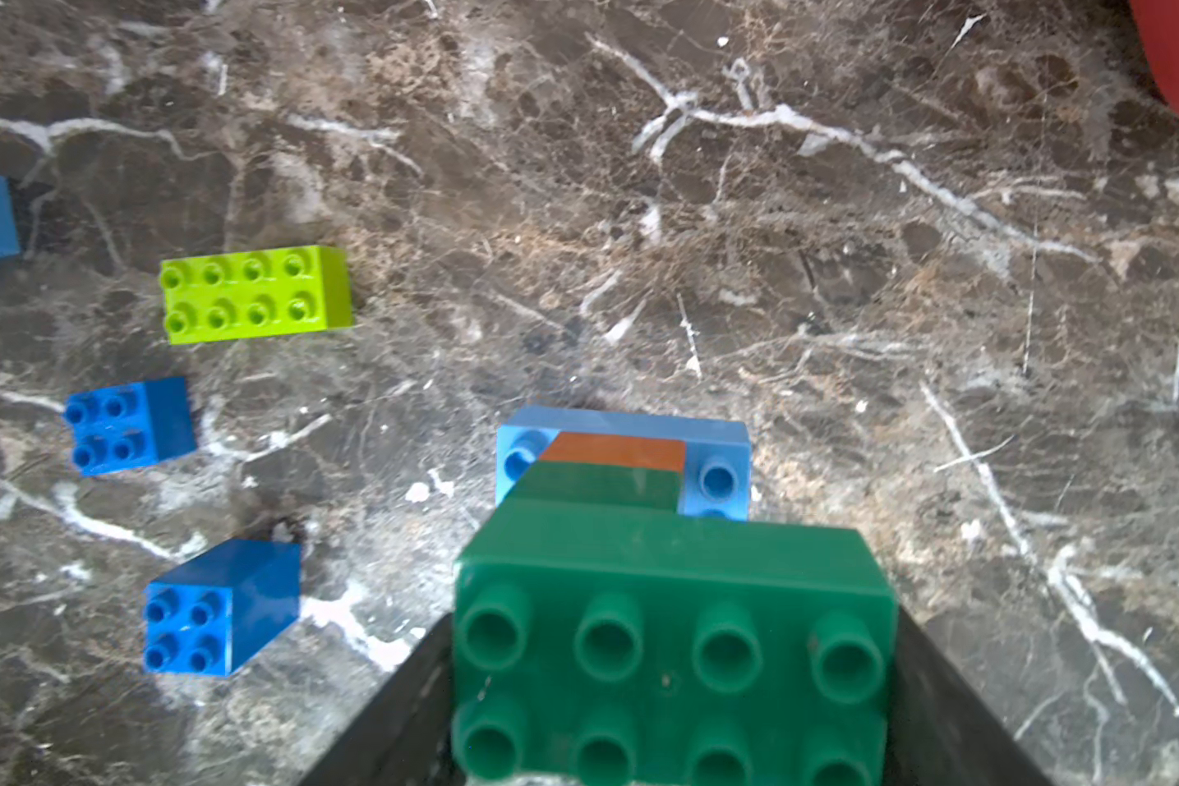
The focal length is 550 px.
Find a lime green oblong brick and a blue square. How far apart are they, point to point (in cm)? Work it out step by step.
Lime green oblong brick: at (280, 291), depth ≈ 21.9 cm
Blue square: at (132, 424), depth ≈ 22.2 cm
Offset across the image ≈ 7.9 cm
Depth offset = 22.2 − 21.9 = 0.3 cm
Distance = √(offset across the image² + depth offset²) = √(7.9² + 0.3²) = 7.9 cm
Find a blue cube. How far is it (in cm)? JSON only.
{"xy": [220, 605], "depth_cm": 20.4}
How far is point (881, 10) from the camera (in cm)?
23.2
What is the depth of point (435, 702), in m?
0.076
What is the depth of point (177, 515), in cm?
24.3
